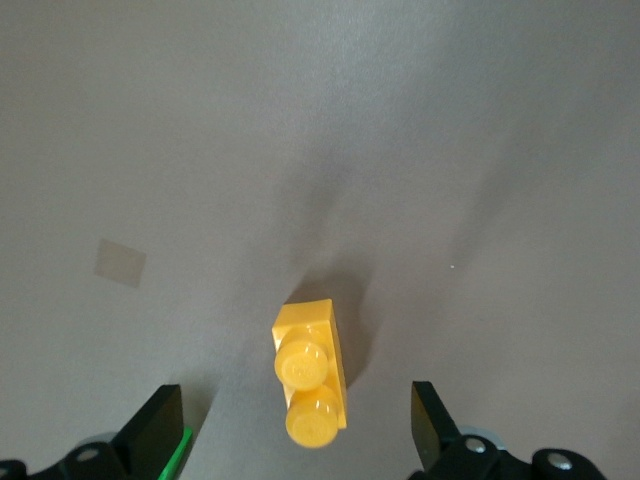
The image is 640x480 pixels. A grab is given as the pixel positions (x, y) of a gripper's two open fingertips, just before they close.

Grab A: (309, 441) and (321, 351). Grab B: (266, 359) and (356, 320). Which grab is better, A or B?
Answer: B

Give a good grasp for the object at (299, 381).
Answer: [[266, 371], [359, 358]]

